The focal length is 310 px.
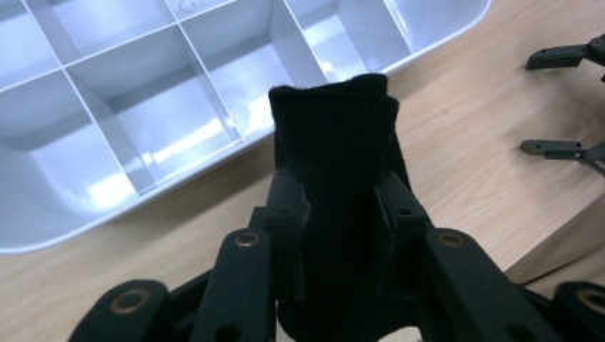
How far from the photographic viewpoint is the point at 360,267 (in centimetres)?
9.5

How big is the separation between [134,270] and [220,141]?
10.3 cm

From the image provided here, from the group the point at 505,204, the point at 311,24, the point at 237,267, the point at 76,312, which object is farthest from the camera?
the point at 505,204

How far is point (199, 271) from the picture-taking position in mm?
214

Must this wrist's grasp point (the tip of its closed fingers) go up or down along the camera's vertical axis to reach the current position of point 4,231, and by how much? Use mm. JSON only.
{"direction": "down", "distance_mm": 19}

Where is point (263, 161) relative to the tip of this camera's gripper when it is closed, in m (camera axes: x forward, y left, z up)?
(0.116, 0.039, 0.015)

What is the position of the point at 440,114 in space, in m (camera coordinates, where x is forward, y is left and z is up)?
(0.271, -0.120, 0.050)

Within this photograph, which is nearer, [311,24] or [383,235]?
[383,235]

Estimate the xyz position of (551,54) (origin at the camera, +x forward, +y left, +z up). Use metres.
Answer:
(0.274, -0.221, 0.104)

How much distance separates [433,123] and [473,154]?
0.049m

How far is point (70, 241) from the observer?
196 millimetres

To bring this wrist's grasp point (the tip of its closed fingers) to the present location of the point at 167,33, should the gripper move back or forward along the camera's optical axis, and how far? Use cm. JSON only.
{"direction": "forward", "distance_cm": 5.7}

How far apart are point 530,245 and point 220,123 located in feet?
0.978

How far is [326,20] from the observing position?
248 millimetres

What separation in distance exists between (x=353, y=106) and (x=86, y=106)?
0.143 m

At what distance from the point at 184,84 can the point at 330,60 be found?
0.369ft

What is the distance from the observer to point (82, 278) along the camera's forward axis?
0.196 m

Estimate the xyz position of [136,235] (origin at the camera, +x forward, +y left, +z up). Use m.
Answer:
(0.205, 0.111, -0.043)

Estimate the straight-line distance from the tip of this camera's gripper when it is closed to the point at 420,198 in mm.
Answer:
173

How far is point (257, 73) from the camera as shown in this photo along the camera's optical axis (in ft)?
0.762

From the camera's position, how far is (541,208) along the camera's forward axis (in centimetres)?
29.4

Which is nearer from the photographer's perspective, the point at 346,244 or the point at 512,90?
the point at 346,244

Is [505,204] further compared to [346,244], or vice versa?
[505,204]

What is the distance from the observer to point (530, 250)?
0.288m

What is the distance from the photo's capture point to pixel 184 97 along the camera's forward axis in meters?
0.217

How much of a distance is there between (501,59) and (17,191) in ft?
1.261

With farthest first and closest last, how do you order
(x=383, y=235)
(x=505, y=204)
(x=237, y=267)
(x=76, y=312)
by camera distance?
1. (x=505, y=204)
2. (x=76, y=312)
3. (x=383, y=235)
4. (x=237, y=267)
